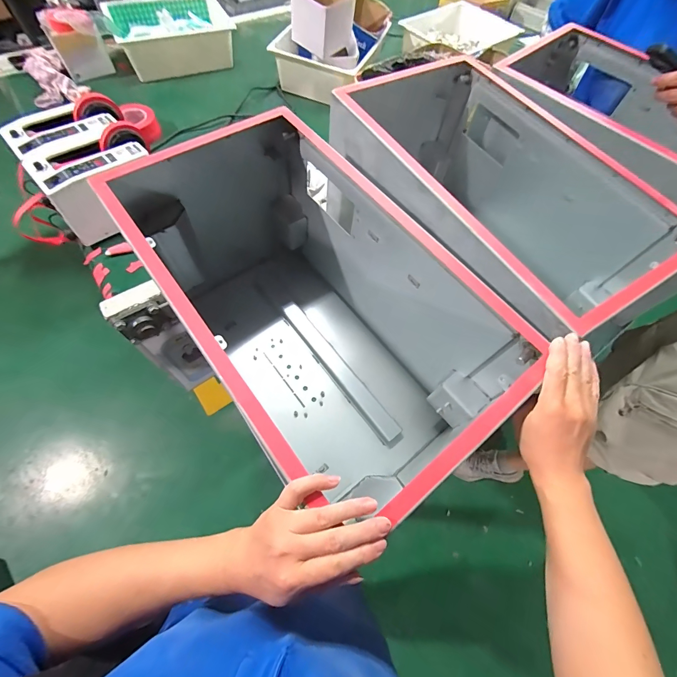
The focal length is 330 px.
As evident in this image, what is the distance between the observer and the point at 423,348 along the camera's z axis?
61.7cm

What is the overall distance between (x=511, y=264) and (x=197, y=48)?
4.235 feet

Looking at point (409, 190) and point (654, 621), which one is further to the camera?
point (654, 621)

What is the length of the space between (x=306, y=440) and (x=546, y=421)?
0.39 m

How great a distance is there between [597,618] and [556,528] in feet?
0.21

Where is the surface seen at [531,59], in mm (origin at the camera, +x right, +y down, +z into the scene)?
(458, -660, 789)

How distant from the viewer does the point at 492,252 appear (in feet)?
1.40

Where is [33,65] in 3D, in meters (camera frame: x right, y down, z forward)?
(-0.944, -0.844, 1.031)

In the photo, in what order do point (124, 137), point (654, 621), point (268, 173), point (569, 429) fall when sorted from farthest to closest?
point (654, 621), point (124, 137), point (268, 173), point (569, 429)

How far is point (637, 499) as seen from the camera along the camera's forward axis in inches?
48.63

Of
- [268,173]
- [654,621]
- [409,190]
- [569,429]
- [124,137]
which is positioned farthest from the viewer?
[654,621]

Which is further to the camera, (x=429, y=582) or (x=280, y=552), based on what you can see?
(x=429, y=582)

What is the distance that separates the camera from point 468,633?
109.0 cm

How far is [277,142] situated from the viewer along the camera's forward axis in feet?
1.85

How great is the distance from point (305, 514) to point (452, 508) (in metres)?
1.19

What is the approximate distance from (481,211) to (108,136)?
0.82m

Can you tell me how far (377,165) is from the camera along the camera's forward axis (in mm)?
536

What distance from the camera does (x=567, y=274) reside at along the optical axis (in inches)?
26.54

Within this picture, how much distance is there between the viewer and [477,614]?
1107 millimetres

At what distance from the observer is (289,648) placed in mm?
235

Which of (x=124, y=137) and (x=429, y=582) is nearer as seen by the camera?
(x=124, y=137)

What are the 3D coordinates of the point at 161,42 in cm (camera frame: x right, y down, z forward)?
(-56.1, -93.6, 105.5)

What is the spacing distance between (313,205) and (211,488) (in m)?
1.10
